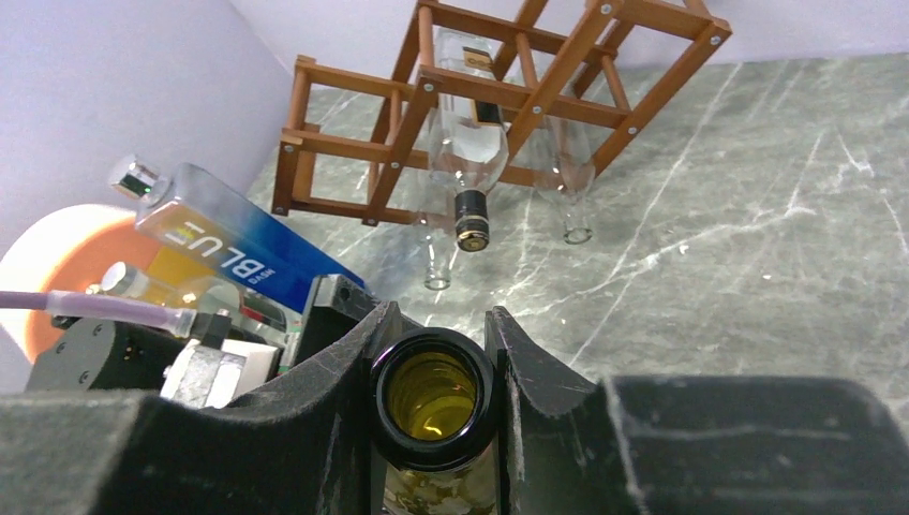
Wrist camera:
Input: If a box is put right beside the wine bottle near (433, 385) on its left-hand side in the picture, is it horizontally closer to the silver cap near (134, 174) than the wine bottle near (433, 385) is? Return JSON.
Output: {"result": "yes"}
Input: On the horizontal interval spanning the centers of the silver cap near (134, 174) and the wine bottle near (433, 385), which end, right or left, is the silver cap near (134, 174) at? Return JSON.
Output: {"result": "left"}
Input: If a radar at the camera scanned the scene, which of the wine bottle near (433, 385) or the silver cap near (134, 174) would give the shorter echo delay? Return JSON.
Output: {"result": "the wine bottle"}
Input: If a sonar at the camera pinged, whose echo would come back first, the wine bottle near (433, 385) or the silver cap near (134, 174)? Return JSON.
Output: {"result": "the wine bottle"}
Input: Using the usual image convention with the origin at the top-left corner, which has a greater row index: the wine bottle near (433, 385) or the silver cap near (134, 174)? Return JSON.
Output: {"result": "the wine bottle"}
